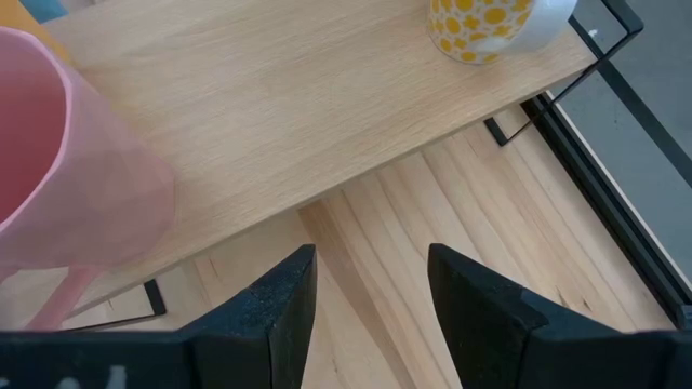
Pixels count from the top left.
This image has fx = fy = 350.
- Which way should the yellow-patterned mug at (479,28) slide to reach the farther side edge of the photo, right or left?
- Left
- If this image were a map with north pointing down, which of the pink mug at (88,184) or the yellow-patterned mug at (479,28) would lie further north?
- The pink mug
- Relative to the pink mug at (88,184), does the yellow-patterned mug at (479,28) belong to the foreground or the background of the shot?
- The background
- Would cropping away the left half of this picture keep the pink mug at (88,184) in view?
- No
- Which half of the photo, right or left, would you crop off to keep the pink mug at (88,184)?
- Right
